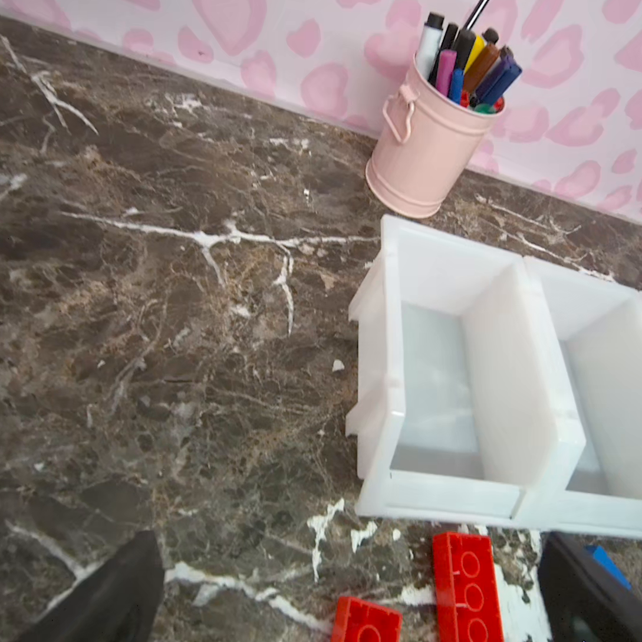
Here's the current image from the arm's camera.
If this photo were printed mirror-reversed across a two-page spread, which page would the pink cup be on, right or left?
Left
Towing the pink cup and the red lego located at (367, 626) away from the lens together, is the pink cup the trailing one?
No
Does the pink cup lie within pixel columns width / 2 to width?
Yes
